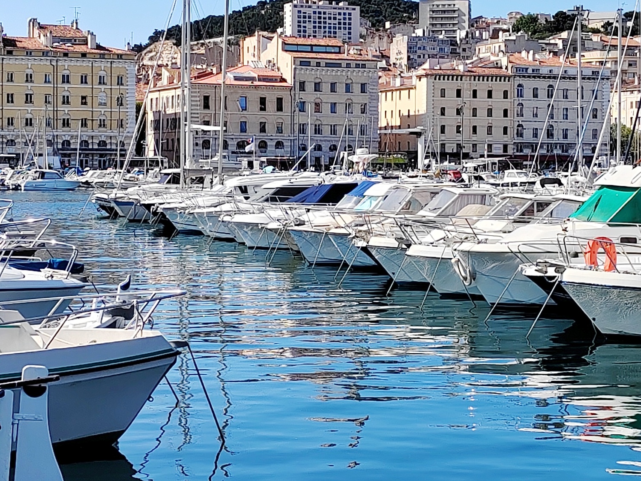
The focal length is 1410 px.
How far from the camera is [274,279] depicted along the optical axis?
30456 millimetres

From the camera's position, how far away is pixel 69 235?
47214mm

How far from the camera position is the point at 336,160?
78412 millimetres

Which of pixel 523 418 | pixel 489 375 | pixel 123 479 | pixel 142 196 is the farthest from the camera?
pixel 142 196

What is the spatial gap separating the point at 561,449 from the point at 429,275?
43.6 ft

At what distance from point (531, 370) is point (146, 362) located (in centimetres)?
677

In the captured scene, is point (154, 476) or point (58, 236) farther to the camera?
point (58, 236)

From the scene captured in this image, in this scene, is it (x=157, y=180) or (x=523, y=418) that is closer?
(x=523, y=418)

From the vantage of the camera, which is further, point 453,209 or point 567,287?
point 453,209

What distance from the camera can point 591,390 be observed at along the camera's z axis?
16123mm

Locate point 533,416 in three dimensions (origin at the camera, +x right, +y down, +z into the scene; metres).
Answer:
(2.20, 1.81, 14.60)

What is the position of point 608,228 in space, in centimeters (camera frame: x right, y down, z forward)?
(505, -21, 2474)

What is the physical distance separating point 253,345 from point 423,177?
3392 centimetres

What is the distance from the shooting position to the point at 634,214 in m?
25.0

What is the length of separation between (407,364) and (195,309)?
716 centimetres

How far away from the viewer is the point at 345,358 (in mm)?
18618

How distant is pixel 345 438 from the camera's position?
523 inches

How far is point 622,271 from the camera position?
67.1 feet

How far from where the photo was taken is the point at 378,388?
1621cm

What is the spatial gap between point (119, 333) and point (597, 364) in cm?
749

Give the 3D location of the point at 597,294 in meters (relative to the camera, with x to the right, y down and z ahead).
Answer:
(3.80, 0.74, 19.35)

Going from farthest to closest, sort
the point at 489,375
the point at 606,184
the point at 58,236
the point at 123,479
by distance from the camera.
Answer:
1. the point at 58,236
2. the point at 606,184
3. the point at 489,375
4. the point at 123,479

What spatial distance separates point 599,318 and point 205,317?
22.4 ft
